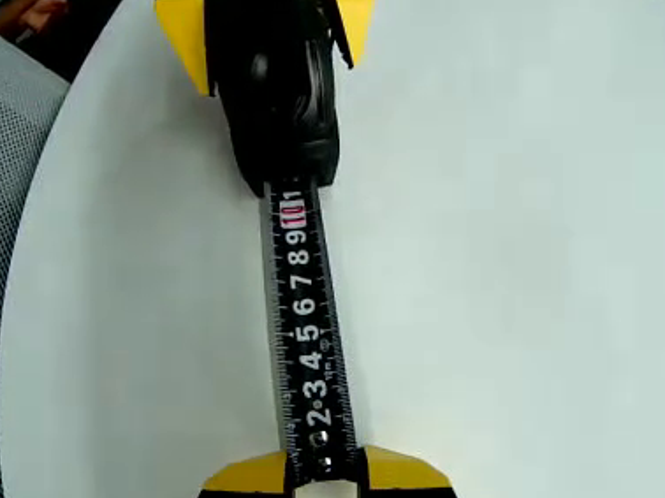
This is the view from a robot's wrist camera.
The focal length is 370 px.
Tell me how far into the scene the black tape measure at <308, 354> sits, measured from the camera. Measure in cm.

12.8

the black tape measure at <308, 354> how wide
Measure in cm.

2.4

